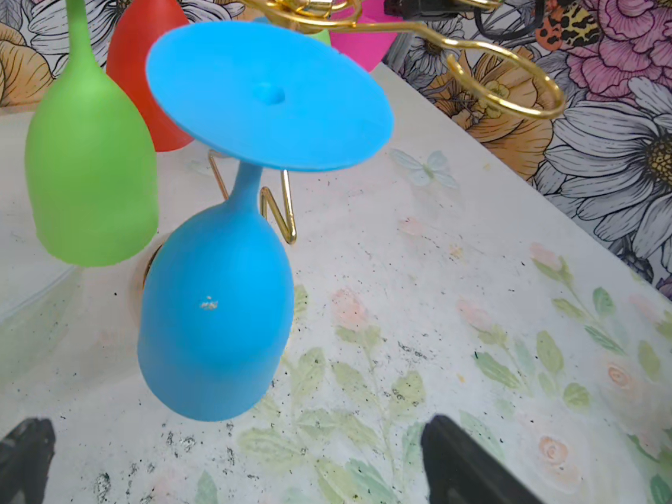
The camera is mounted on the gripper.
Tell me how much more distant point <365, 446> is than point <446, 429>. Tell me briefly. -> About 28.6 centimetres.
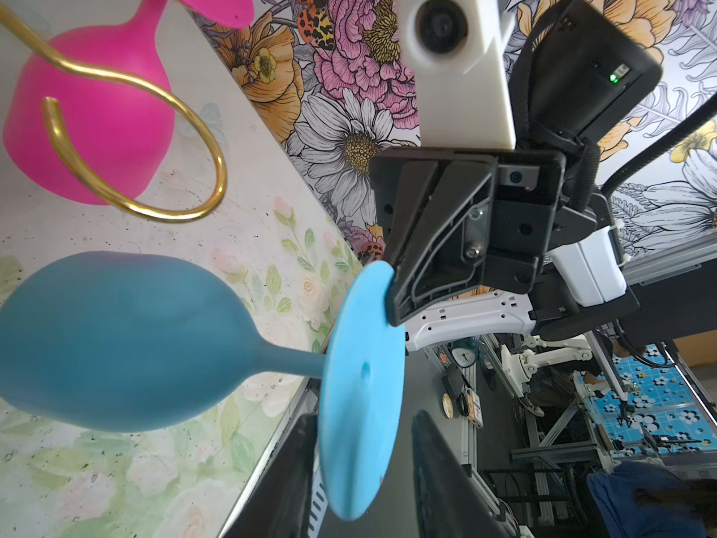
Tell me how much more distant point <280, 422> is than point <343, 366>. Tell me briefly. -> About 34.9 centimetres.
